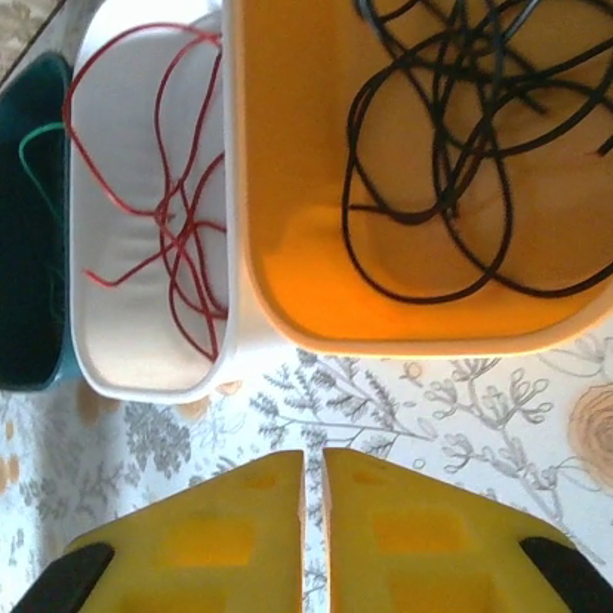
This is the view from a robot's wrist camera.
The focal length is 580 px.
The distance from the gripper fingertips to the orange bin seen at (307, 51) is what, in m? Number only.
0.236
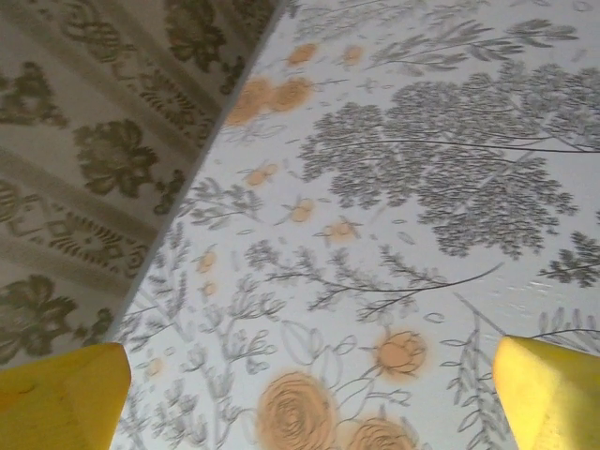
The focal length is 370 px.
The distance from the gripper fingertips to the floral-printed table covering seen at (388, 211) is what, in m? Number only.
0.106
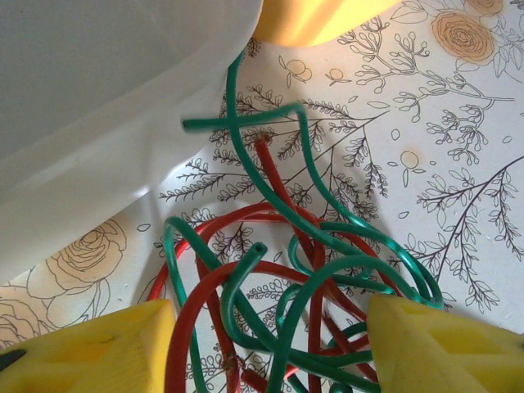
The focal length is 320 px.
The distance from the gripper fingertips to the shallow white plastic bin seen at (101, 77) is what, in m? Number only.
0.116
